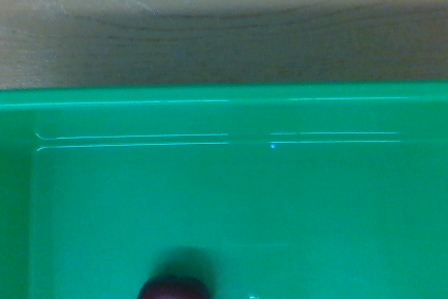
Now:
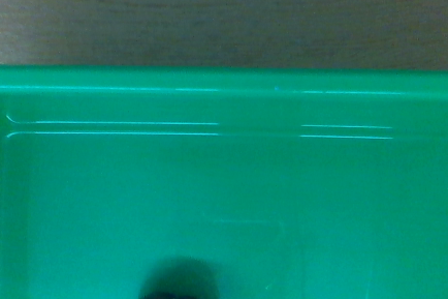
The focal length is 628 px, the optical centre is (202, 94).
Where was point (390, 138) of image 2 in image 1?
[350, 141]
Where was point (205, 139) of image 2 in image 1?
[199, 147]
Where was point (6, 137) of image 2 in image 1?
[36, 151]
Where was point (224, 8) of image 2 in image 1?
[211, 40]
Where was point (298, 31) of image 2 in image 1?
[272, 57]
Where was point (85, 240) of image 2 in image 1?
[102, 235]
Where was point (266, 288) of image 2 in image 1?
[253, 269]
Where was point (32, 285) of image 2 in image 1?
[60, 273]
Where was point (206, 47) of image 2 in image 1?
[198, 72]
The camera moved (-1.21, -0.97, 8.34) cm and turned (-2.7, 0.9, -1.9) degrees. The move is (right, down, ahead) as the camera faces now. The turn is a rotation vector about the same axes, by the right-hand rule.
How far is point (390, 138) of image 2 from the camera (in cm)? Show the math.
Same point in image 1: (350, 141)
Lens distortion: small
Without the rotation = (350, 141) rotated by (2.7, -0.9, 1.9) degrees = (338, 116)
Disparity in x = 338 - 390 = -52 px
Pixels from centre = 338 - 202 = 136 px
Depth = (focal length * move right - pixels from centre * move ahead) / disparity = (628 * (-1.21) - 136 * 8.34) / (-52) = (-759.88 - 1134.24) / (-52) = -1894.12 / (-52) = 36.4 cm
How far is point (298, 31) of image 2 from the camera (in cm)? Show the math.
Same point in image 1: (272, 57)
Lens distortion: small
Without the rotation = (272, 57) rotated by (2.7, -0.9, 1.9) degrees = (264, 29)
Disparity in x = 264 - 298 = -34 px
Pixels from centre = 264 - 202 = 62 px
Depth = (focal length * move right - pixels from centre * move ahead) / disparity = (628 * (-1.21) - 62 * 8.34) / (-34) = (-759.88 - 517.08) / (-34) = -1276.96 / (-34) = 37.6 cm
